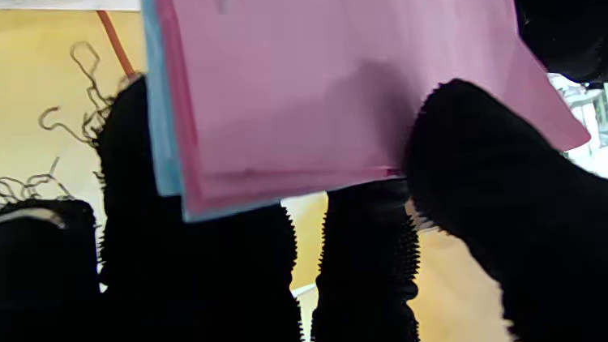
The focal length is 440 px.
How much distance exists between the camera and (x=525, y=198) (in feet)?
0.230

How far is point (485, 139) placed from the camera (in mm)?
78

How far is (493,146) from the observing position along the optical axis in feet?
0.252

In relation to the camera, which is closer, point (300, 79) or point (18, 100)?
point (300, 79)

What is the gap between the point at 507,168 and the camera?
0.074 metres

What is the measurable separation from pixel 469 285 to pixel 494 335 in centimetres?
11.1

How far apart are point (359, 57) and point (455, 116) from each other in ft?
0.102

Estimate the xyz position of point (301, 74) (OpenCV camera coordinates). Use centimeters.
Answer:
(-0.1, -2.0, 9.1)

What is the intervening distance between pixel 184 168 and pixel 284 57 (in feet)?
0.111

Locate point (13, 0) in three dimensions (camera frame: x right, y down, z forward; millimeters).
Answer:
(-303, -179, 425)

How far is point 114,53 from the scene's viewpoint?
51.2cm

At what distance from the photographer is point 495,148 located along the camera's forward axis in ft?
0.251

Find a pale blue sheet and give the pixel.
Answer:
[160,129]

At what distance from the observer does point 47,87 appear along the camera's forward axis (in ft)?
1.476

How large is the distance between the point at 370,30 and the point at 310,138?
0.125 ft

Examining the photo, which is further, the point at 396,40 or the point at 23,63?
the point at 23,63

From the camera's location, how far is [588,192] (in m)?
0.068

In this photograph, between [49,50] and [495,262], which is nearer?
[495,262]
